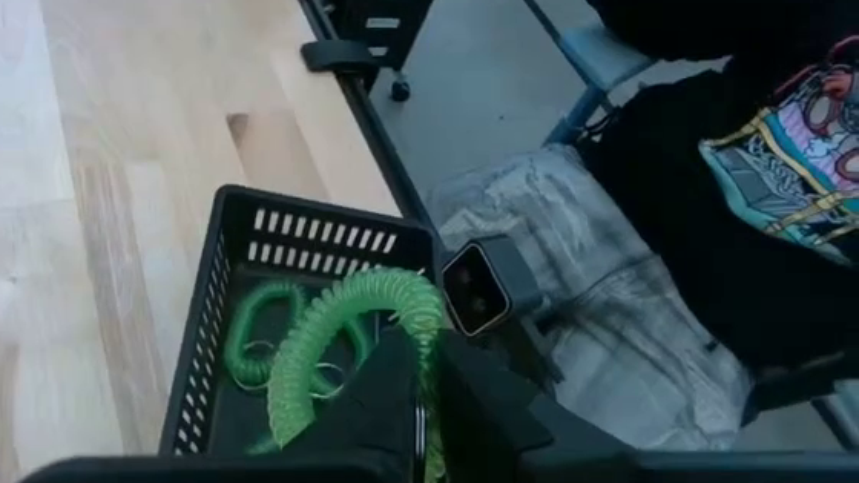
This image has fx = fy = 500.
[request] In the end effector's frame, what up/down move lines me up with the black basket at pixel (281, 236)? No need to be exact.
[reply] Shift 2 centimetres down.
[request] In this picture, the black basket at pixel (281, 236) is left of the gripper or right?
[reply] Should be left.
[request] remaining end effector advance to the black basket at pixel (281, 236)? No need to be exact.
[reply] I'd say 15 centimetres.
